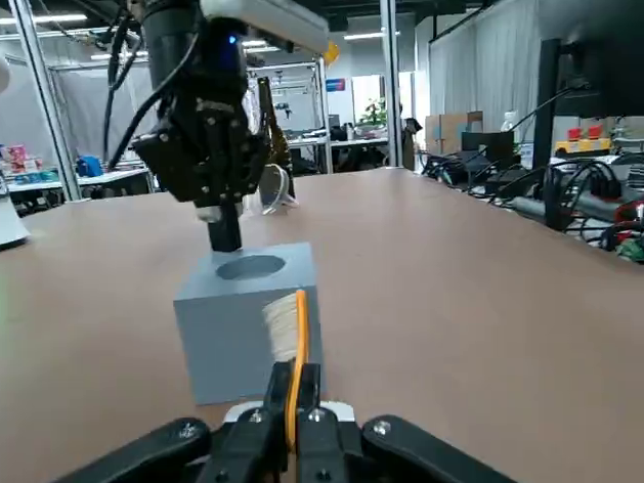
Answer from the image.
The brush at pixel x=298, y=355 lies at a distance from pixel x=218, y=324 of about 0.109 meters.
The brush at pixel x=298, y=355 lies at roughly 0.153 meters from the camera.
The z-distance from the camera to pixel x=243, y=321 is 0.247 meters.
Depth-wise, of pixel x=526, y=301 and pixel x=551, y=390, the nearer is pixel x=551, y=390.
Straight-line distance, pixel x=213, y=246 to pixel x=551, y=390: 0.264 meters.
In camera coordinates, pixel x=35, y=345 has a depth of 0.374 meters.
